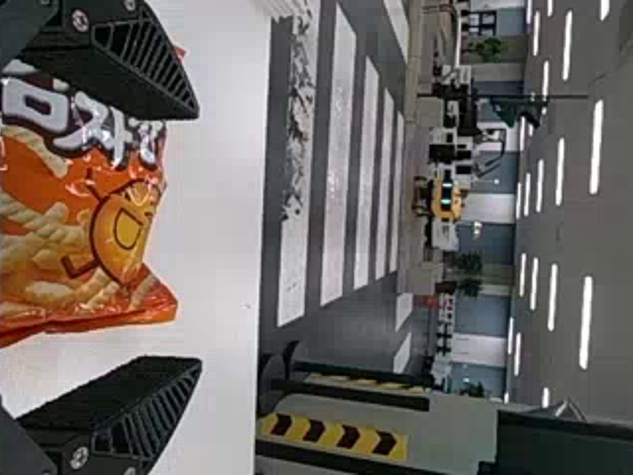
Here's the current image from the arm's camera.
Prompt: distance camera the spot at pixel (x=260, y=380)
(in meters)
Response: Relative to the camera, the spot at pixel (x=260, y=380) sits at a depth of 2.28 meters.

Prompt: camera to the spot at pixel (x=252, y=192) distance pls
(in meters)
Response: In this image, the depth of the spot at pixel (x=252, y=192) is roughly 0.60 meters.

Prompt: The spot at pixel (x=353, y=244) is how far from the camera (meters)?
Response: The spot at pixel (x=353, y=244) appears at a camera distance of 3.93 meters.

